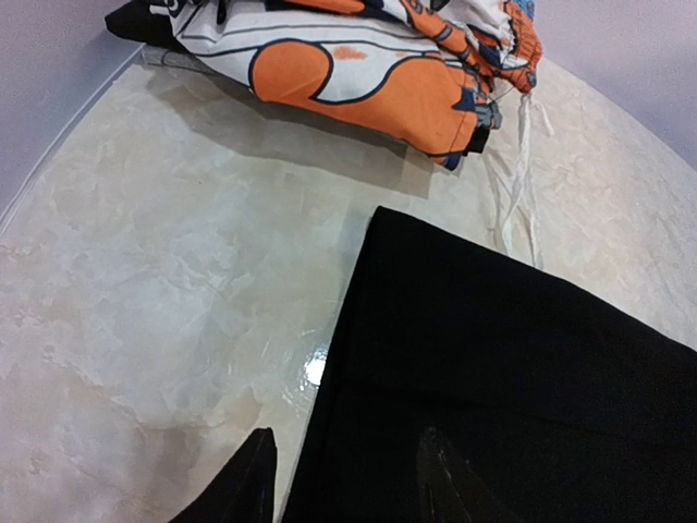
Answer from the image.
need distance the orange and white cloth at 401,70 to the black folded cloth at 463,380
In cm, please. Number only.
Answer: 17.1
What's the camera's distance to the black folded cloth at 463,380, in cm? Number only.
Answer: 18.3
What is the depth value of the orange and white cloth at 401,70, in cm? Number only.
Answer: 18.4
